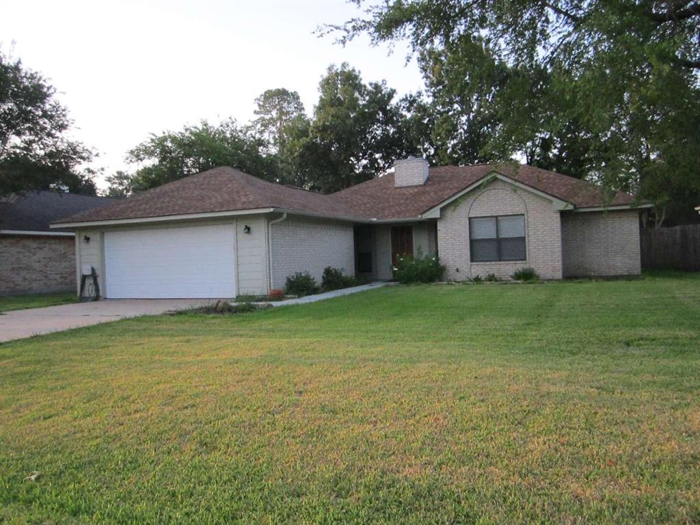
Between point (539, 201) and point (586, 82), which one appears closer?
point (586, 82)

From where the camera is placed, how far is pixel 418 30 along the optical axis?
9414 millimetres

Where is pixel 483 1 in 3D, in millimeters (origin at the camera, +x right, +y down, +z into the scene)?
(2175, -4256, 9289)

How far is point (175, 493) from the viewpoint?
3.40m

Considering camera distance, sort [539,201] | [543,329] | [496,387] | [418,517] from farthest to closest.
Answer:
[539,201] → [543,329] → [496,387] → [418,517]

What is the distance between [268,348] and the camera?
7879 millimetres

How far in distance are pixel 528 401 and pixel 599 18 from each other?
5.22 metres

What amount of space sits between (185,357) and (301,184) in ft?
104

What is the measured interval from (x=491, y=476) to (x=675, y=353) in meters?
4.50

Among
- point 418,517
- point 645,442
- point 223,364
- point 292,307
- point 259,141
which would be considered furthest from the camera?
point 259,141

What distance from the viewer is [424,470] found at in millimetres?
3586

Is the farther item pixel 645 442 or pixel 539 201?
pixel 539 201

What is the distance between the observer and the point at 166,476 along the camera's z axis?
11.9 ft

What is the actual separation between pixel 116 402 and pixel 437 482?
10.9 ft

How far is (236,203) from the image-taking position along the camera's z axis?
16.0 m

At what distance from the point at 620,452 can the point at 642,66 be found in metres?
5.81

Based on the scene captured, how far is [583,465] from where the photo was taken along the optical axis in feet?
11.7

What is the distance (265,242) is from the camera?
51.7 feet

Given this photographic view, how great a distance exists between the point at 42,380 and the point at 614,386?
597 cm

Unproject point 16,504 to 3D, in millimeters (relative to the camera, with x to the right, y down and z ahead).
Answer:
(-1962, 1424, 3354)

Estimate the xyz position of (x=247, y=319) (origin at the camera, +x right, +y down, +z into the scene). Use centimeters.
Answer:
(-203, 113, 1131)

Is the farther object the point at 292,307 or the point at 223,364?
the point at 292,307

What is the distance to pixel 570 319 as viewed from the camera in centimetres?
970
